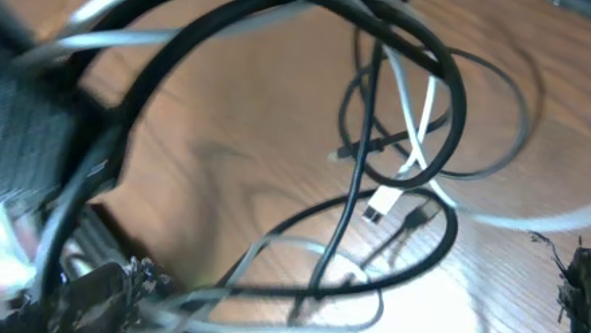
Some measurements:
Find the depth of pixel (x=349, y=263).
42.0 cm

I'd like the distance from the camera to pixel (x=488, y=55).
35.5 cm

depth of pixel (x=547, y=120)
32.4 cm

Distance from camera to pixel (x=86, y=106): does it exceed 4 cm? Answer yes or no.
yes

